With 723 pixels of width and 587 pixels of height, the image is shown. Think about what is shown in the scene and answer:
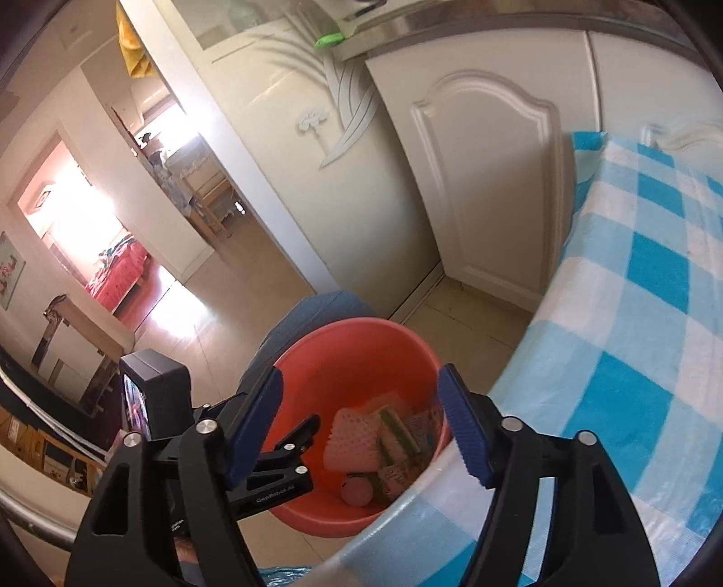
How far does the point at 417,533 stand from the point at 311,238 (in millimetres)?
570

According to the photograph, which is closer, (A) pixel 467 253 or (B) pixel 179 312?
(A) pixel 467 253

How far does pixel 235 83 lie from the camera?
1.145ft

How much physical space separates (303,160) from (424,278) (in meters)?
0.552

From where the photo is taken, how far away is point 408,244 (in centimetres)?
79.2

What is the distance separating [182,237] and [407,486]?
243.5cm

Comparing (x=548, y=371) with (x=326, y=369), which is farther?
(x=326, y=369)

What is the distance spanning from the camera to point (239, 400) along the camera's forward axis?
0.286 ft

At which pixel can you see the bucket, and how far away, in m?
(362, 343), 0.314 m

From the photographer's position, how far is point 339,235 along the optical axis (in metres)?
0.638

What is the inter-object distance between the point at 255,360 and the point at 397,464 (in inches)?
9.57

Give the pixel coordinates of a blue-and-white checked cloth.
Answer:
(633, 339)

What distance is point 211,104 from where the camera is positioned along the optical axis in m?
0.321

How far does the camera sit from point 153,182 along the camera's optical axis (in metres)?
1.588

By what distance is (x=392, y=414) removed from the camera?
1.204 ft

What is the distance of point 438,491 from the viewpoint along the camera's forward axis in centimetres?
10.2

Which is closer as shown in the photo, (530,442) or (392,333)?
(530,442)

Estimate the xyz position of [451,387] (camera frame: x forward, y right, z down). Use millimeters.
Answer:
(98, 33, 33)

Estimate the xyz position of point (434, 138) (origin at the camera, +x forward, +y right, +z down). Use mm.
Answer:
(454, 135, -305)
